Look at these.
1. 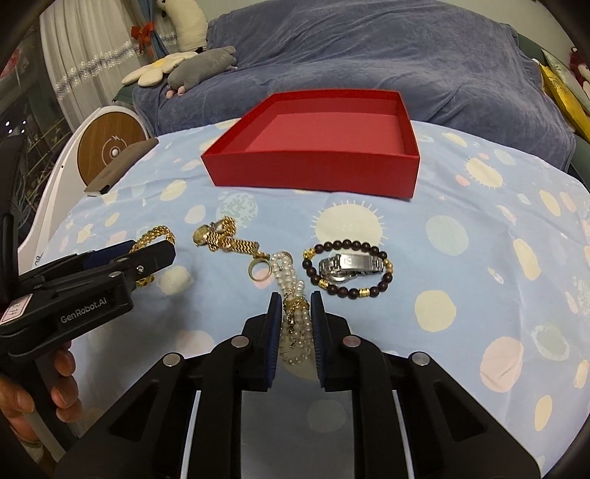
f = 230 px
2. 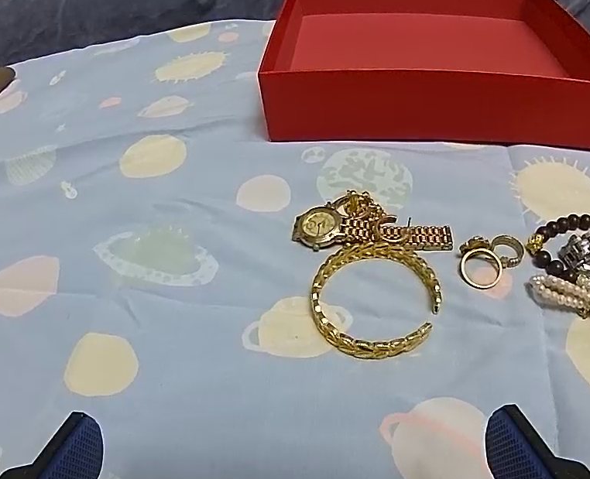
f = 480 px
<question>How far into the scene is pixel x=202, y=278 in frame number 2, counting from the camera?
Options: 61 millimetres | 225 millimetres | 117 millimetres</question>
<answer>225 millimetres</answer>
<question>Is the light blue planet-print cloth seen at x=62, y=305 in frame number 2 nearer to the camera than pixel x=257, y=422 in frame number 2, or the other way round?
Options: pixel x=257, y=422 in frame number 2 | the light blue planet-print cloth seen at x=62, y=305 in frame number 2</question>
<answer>pixel x=257, y=422 in frame number 2</answer>
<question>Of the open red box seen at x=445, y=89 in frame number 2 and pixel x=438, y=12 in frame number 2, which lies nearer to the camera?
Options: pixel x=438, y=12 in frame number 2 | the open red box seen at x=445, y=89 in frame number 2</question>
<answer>the open red box seen at x=445, y=89 in frame number 2</answer>
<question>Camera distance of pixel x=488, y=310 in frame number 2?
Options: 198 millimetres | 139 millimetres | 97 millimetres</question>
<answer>198 millimetres</answer>
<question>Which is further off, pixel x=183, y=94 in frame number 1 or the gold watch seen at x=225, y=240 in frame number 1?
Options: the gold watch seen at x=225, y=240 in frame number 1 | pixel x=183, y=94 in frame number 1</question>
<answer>pixel x=183, y=94 in frame number 1</answer>
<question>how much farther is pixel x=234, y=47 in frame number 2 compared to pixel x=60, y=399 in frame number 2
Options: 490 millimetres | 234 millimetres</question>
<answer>234 millimetres</answer>
